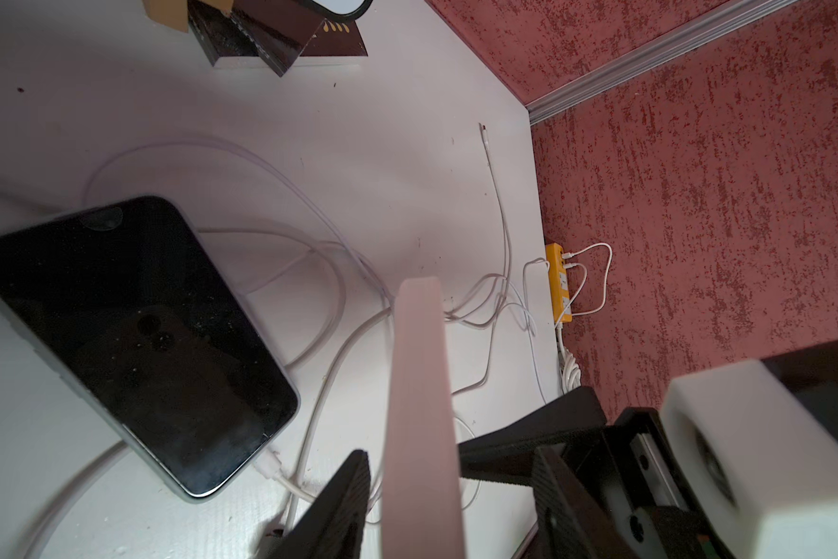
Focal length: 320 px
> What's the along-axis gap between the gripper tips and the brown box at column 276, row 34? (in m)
0.215
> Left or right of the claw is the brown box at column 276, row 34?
left
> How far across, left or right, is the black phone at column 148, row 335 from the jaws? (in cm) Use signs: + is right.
-15.6
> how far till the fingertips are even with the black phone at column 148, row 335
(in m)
0.072
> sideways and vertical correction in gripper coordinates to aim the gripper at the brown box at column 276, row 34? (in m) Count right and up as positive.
-0.125, 0.133
